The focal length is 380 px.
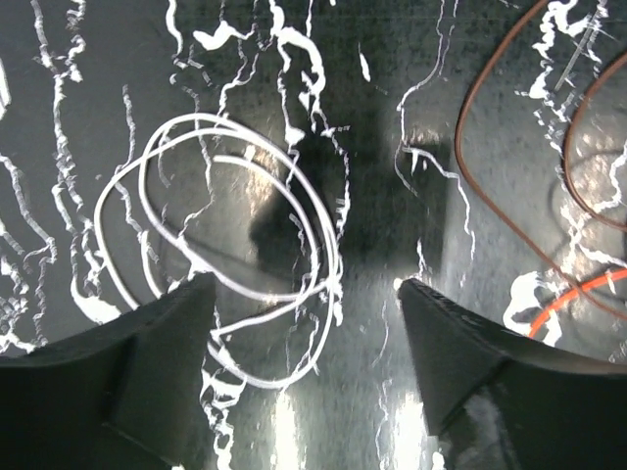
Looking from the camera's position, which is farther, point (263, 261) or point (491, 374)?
point (263, 261)

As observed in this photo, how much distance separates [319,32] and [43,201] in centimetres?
15.5

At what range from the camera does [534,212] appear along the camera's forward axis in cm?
16.0

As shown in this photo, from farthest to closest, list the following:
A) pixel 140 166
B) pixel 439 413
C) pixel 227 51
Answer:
pixel 140 166
pixel 227 51
pixel 439 413

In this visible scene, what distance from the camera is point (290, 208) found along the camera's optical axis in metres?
0.17

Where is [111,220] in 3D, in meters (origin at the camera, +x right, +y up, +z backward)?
(-0.100, 0.009, -0.186)

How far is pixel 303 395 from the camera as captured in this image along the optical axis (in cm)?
20.5

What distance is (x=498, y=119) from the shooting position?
0.15 m

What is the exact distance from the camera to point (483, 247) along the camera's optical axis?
16.8 cm

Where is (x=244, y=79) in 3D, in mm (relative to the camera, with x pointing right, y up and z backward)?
(-29, 66, -158)

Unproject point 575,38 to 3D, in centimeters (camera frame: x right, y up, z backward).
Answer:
(9.6, 7.4, -13.9)

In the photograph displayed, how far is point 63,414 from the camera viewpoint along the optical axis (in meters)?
0.07

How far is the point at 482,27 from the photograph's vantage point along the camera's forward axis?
5.58 inches

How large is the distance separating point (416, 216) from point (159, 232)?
0.399 ft

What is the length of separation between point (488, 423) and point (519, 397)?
0.02 metres

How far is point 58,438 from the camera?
6.4 centimetres

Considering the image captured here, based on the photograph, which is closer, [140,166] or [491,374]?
[491,374]

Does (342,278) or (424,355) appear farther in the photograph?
(342,278)

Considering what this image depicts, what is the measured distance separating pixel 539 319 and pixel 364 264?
0.08 metres

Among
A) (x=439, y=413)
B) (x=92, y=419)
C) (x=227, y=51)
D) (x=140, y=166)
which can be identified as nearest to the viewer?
(x=92, y=419)

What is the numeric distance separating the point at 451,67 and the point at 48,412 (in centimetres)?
16.0

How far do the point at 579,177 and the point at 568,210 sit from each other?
0.01 meters

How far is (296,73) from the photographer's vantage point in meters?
0.15
